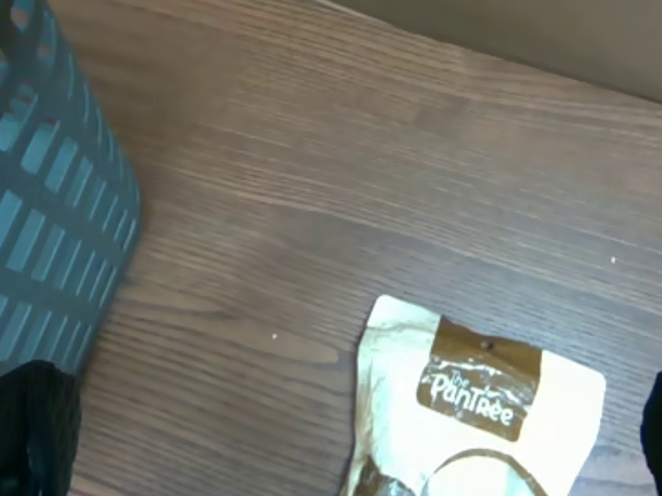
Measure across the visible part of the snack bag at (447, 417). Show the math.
Physical size ≈ 14.9 cm
Edge pixels: (356, 404), (595, 439)
Size in pixels = √((595 − 356)² + (439 − 404)²) = 242 px
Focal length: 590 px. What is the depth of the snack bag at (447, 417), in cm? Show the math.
Distance from the camera = focal length × physical size / size in pixels = 590 × 14.9 / 242 = 36.3 cm
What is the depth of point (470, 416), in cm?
35.4
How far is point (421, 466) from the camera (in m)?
0.34
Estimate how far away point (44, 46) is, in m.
0.22
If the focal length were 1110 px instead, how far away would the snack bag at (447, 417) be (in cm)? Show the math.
Distance from the camera = focal length × physical size / size in pixels = 1110 × 14.9 / 242 = 68.3 cm
